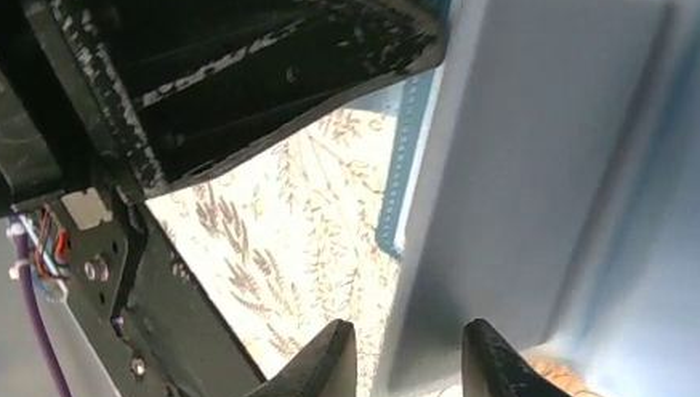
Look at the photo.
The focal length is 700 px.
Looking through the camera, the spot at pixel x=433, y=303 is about 140 mm away.
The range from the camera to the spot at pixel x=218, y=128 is 166 mm.
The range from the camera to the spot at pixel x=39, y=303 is 468 mm.
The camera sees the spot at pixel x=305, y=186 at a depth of 249 mm.
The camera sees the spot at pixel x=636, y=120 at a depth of 147 mm.
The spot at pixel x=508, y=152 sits 131 mm from the camera.
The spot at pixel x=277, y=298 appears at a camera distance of 274 mm.
